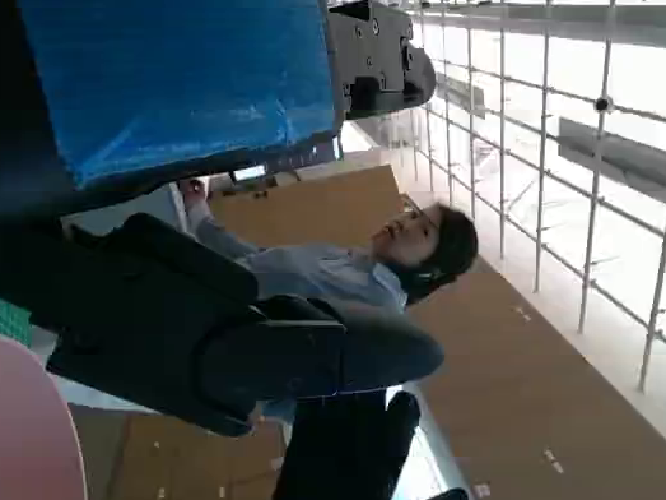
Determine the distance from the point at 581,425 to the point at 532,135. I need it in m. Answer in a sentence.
The distance separating the point at 581,425 and the point at 532,135 is roughly 2.15 m.
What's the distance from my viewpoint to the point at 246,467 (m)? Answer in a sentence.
Seen from the camera, the point at 246,467 lies at a depth of 2.44 m.
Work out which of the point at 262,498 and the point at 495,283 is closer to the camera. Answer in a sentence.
The point at 262,498 and the point at 495,283 differ in depth, and the closer of them is the point at 262,498.
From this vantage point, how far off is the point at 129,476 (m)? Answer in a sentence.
The depth of the point at 129,476 is 2.44 m.
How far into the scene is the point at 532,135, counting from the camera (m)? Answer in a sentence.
The point at 532,135 is at a depth of 3.71 m.
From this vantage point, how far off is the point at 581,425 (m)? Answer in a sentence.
Relative to the camera, the point at 581,425 sits at a depth of 2.48 m.
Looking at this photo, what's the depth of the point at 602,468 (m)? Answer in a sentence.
Relative to the camera, the point at 602,468 sits at a depth of 2.28 m.
